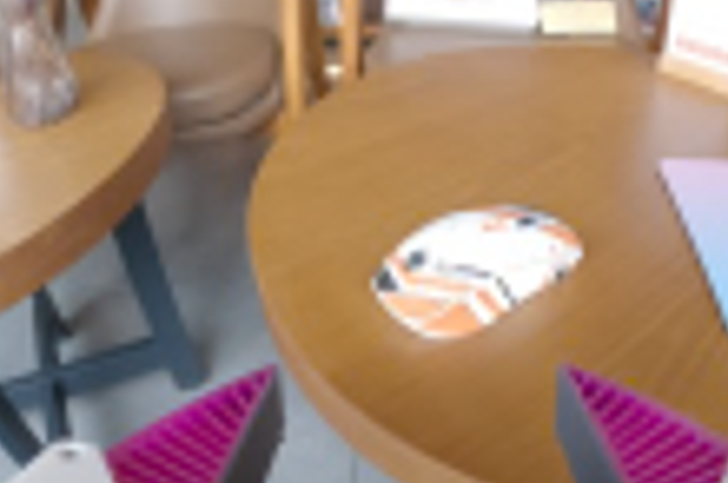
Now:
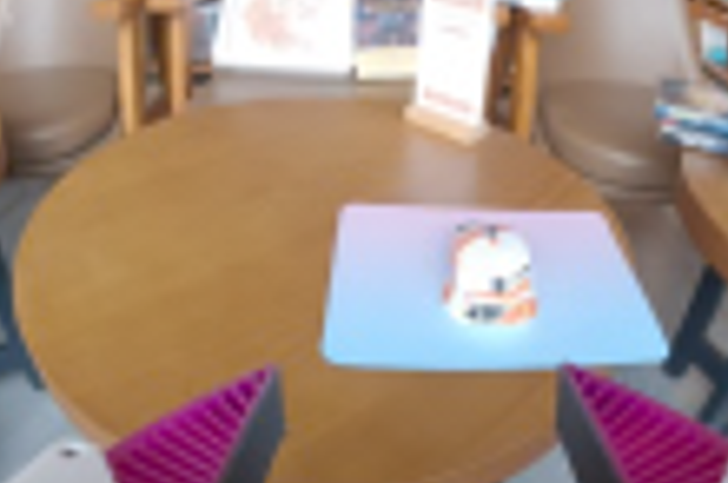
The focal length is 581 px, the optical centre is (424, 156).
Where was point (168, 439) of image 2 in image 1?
on the gripper
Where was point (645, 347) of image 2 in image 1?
out of view
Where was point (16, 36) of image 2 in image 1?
out of view
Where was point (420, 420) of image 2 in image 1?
out of view
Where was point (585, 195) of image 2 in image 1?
out of view
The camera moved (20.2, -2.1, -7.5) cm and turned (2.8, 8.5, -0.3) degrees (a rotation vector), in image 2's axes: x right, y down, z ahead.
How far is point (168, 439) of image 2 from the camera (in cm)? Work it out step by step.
Match in image 1: it moves with the camera, so can't triangulate
Depth ~ 10.7 cm
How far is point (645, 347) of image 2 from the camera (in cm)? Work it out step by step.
Match in image 1: out of view, so can't triangulate
Depth ~ 40.8 cm
